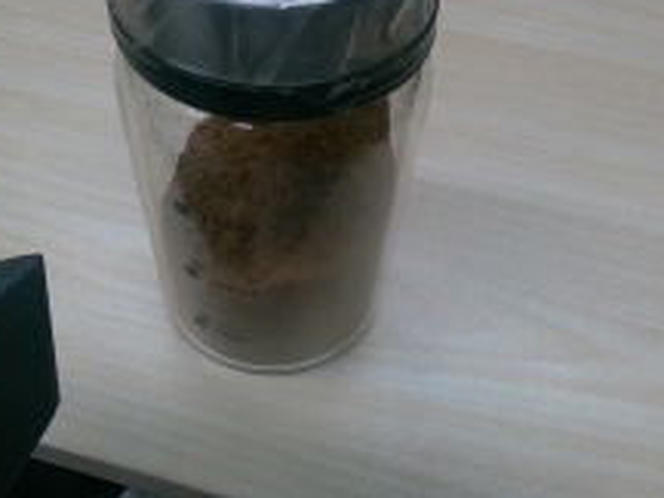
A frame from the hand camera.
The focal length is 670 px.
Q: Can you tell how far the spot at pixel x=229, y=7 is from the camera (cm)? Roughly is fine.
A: 8 centimeters from the camera.
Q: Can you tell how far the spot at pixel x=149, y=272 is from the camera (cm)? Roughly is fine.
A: 18 centimeters from the camera.
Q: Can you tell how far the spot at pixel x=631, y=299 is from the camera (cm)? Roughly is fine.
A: 18 centimeters from the camera.
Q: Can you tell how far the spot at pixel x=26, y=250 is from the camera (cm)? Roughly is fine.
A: 18 centimeters from the camera.
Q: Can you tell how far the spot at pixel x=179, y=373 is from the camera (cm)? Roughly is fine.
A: 16 centimeters from the camera.
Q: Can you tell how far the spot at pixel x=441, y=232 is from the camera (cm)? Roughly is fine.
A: 19 centimeters from the camera.
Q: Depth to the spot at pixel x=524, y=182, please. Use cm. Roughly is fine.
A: The camera is 21 centimeters from the spot at pixel x=524, y=182.
